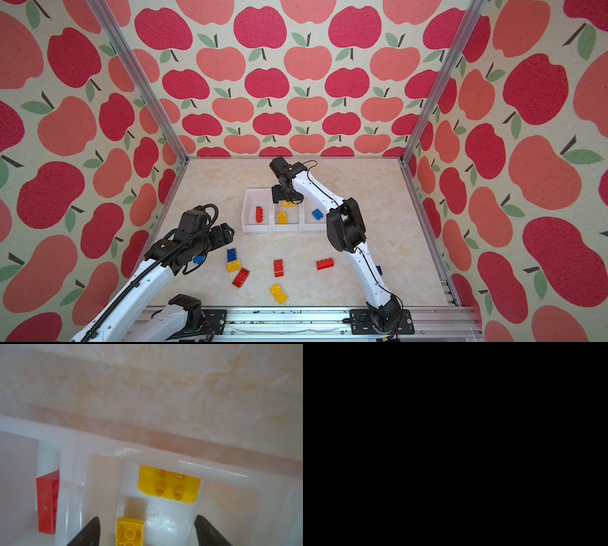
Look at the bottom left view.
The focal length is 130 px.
camera range to the upturned yellow brick at (x=129, y=540):
147 millimetres
end effector line-up move for the upturned yellow brick at (x=129, y=540):
left 20 millimetres, down 65 millimetres
